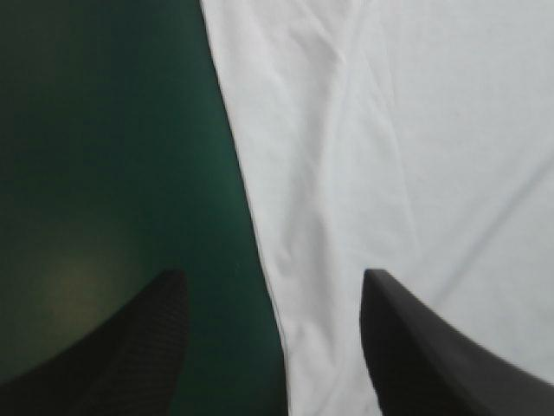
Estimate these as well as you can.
* **distance from the spot at pixel (338, 315) to the T-shirt near (408, 157):** 12.1cm
* **Distance (the spot at pixel (122, 96), the spot at pixel (525, 123)):** 29.0cm
* **distance camera to the T-shirt near (408, 157):** 30.7cm
* **distance from camera to the spot at pixel (213, 237):** 29.6cm
* **the spot at pixel (108, 359) distance from viewpoint:** 7.4cm
* **point-to-point distance the spot at pixel (145, 31)–the spot at pixel (444, 345):** 29.9cm
